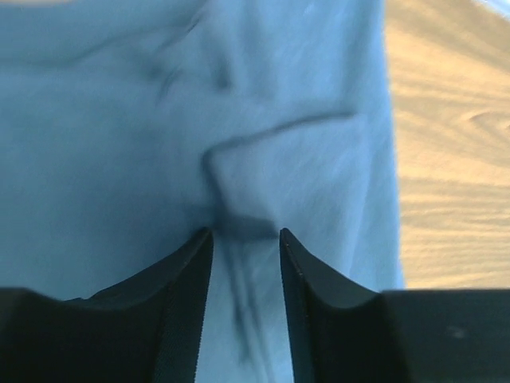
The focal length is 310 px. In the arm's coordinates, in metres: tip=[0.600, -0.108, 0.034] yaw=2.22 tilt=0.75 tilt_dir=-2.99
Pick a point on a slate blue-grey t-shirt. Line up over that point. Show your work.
Slate blue-grey t-shirt: at (160, 120)
Going straight down, the gripper lands at: (236, 222)
Error right in the image ~ -0.034 m
Error up in the image ~ 0.052 m
Image right, in the arm's axes = (cos(yaw), sin(yaw)) = (cos(2.22), sin(2.22)) = (-0.605, 0.797)
Image up, in the arm's axes = (-sin(yaw), cos(yaw)) = (-0.797, -0.605)
Move = error right * image right + error up * image up = -0.034 * (-0.605, 0.797) + 0.052 * (-0.797, -0.605) = (-0.021, -0.059) m
Goal = tip + move = (0.600, -0.108) + (-0.021, -0.059) = (0.579, -0.167) m
Distance to move = sqrt((-0.021)**2 + (-0.059)**2) = 0.063 m
Already lined up (within 0.02 m)? 0.063 >= 0.02, so no
